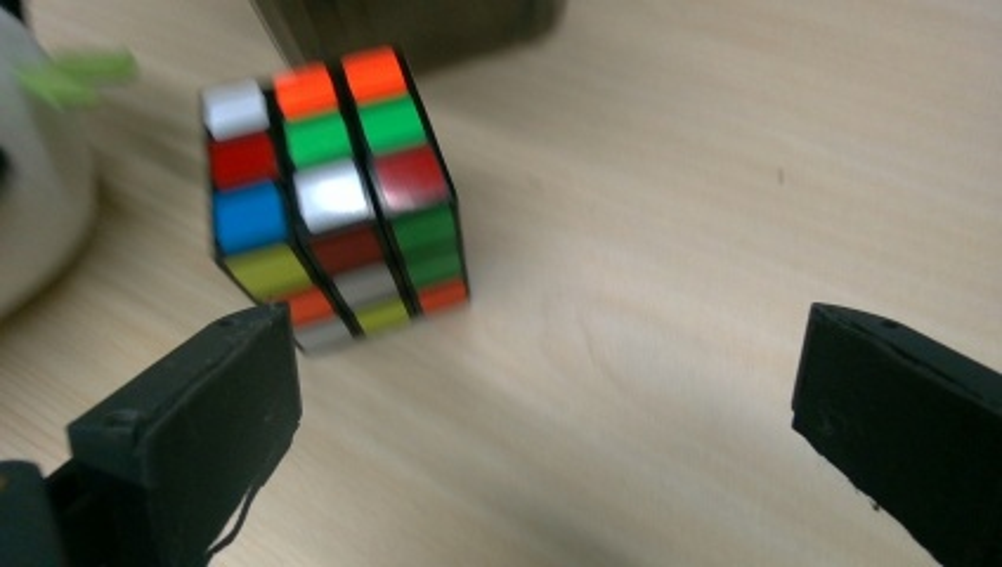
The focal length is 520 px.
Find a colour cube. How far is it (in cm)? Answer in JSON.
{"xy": [339, 239], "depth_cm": 11.7}
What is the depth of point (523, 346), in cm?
16.3
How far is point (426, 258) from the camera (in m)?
0.137
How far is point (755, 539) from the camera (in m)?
0.136
